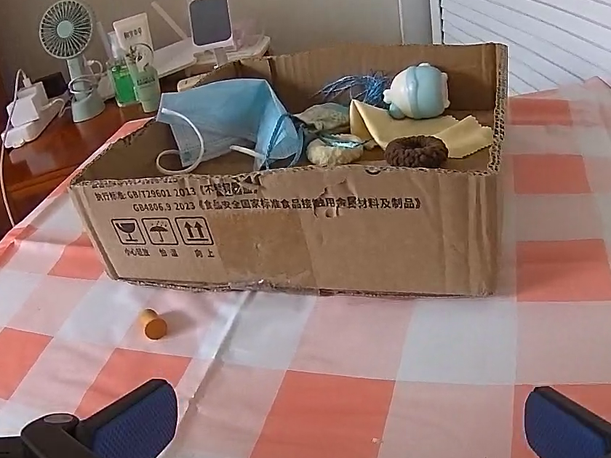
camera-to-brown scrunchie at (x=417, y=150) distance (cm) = 34.1
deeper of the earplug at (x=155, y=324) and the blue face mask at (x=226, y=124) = blue face mask
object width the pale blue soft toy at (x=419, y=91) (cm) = 5.4
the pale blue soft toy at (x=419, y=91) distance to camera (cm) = 42.2
